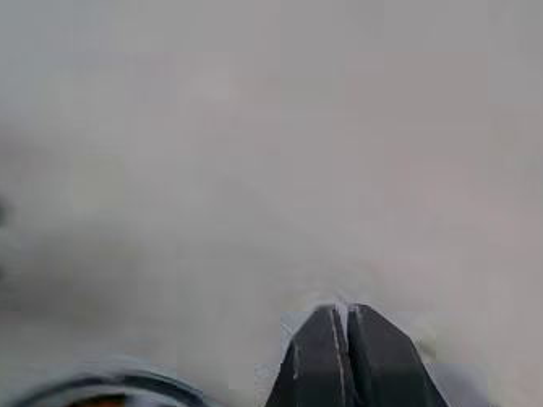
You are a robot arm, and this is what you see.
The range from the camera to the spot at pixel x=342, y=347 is 9 centimetres.
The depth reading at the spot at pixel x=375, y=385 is 7 centimetres.
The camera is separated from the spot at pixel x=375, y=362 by 8 centimetres.
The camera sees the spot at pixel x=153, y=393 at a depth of 19 centimetres.
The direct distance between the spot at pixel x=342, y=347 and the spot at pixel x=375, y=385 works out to 1 centimetre.
